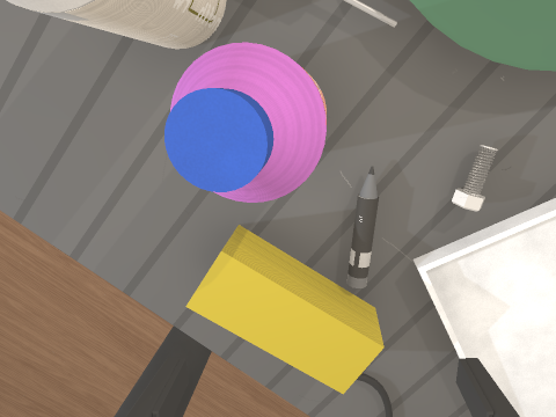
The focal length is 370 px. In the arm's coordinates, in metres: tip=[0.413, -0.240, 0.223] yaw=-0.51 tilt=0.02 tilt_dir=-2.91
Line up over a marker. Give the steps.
Marker: at (363, 233)
Spot straight below the gripper: (324, 213)
Gap right in the picture: about 0.027 m
Gap up in the picture: about -0.009 m
Picture right, in the arm's axes = (cos(yaw), sin(yaw)) = (cos(-0.51), sin(-0.51)) = (0.873, -0.488)
Picture up, in the arm's axes = (-sin(yaw), cos(yaw)) = (0.488, 0.873)
Move = gap right * picture right + gap up * picture up = 0.027 * (0.873, -0.488) + (-0.009) * (0.488, 0.873) = (0.019, -0.021) m
Goal = tip + move = (0.413, -0.240) + (0.019, -0.021) = (0.432, -0.261) m
Length of the move = sqrt(0.019^2 + (-0.021)^2) = 0.028 m
Already lined up (within 0.02 m)? 0.028 >= 0.02, so no
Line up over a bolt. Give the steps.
Bolt: at (475, 181)
Spot straight below the gripper: (324, 213)
Gap right in the picture: about 0.101 m
Gap up in the picture: about 0.028 m
Picture right, in the arm's axes = (cos(yaw), sin(yaw)) = (cos(-0.51), sin(-0.51)) = (0.873, -0.488)
Picture up, in the arm's axes = (-sin(yaw), cos(yaw)) = (0.488, 0.873)
Move = gap right * picture right + gap up * picture up = 0.101 * (0.873, -0.488) + 0.028 * (0.488, 0.873) = (0.102, -0.025) m
Goal = tip + move = (0.413, -0.240) + (0.102, -0.025) = (0.515, -0.265) m
Length of the move = sqrt(0.102^2 + (-0.025)^2) = 0.105 m
Already lined up (within 0.02 m)? 0.105 >= 0.02, so no
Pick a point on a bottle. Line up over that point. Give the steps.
Bottle: at (241, 132)
Spot straight below the gripper: (324, 213)
Gap right in the picture: about -0.023 m
Gap up in the picture: about 0.074 m
Picture right, in the arm's axes = (cos(yaw), sin(yaw)) = (cos(-0.51), sin(-0.51)) = (0.873, -0.488)
Picture up, in the arm's axes = (-sin(yaw), cos(yaw)) = (0.488, 0.873)
Move = gap right * picture right + gap up * picture up = -0.023 * (0.873, -0.488) + 0.074 * (0.488, 0.873) = (0.016, 0.076) m
Goal = tip + move = (0.413, -0.240) + (0.016, 0.076) = (0.429, -0.164) m
Length of the move = sqrt(0.016^2 + 0.076^2) = 0.078 m
Already lined up (within 0.02 m)? 0.078 >= 0.02, so no
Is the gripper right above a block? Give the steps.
Block: at (289, 311)
Spot straight below the gripper: (324, 213)
Gap right in the picture: about -0.023 m
Gap up in the picture: about -0.051 m
Picture right, in the arm's axes = (cos(yaw), sin(yaw)) = (cos(-0.51), sin(-0.51)) = (0.873, -0.488)
Picture up, in the arm's axes = (-sin(yaw), cos(yaw)) = (0.488, 0.873)
Move = gap right * picture right + gap up * picture up = -0.023 * (0.873, -0.488) + (-0.051) * (0.488, 0.873) = (-0.045, -0.033) m
Goal = tip + move = (0.413, -0.240) + (-0.045, -0.033) = (0.368, -0.273) m
Length of the move = sqrt((-0.045)^2 + (-0.033)^2) = 0.056 m
Lined up (within 0.02 m)? 0.056 >= 0.02, so no
